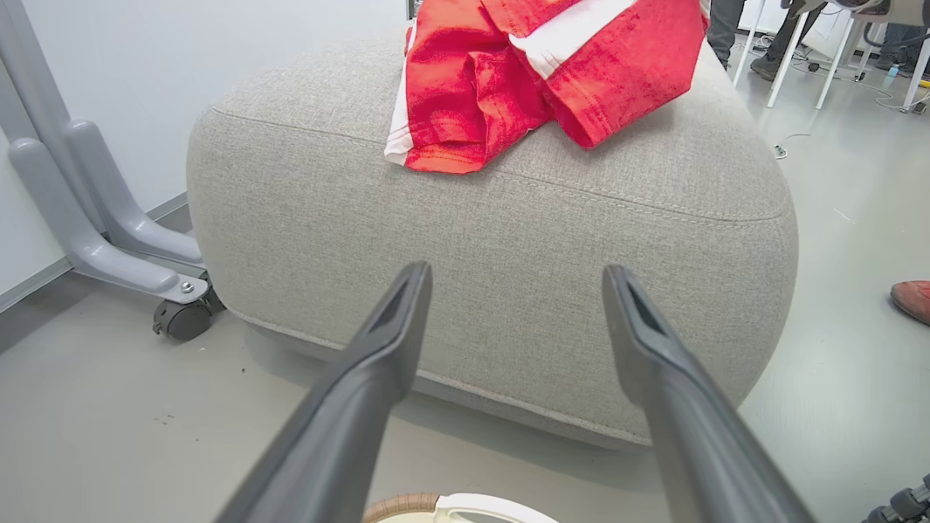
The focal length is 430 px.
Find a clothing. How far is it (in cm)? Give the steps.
Position in the image: (562, 43)
Edges: (405, 64), (695, 64)
Apparent span = 695 − 405 = 290 px
Physical span ≈ 21.8 cm
Distance = focal length × physical span ÷ apparent span = 430 × 21.8 ÷ 290 = 32.3 cm
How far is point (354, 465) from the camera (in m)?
0.06
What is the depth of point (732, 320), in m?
0.30
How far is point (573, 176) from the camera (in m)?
0.31
